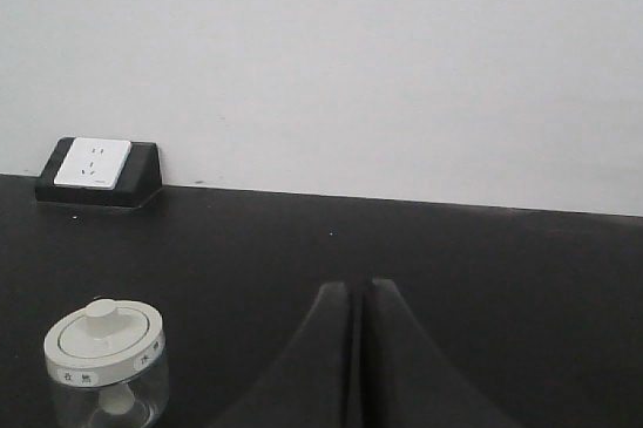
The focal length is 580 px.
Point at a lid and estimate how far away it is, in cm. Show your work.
Position in the image: (107, 341)
Endpoints: (98, 299), (110, 383)
Span in the image = √((110 − 98)² + (383 − 299)²) = 85 px
True span ≈ 6.1 cm
Distance from the camera = focal length × true span ÷ span in the image = 580 × 6.1 ÷ 85 = 41.6 cm
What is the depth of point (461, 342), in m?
0.557
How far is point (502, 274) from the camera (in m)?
0.677
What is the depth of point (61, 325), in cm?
43.0
